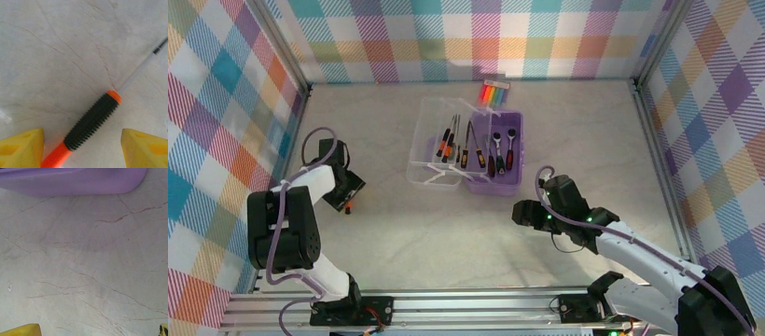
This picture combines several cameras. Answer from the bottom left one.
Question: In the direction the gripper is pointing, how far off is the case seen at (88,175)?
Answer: 5.8 cm

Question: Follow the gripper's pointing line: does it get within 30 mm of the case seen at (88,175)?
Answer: No

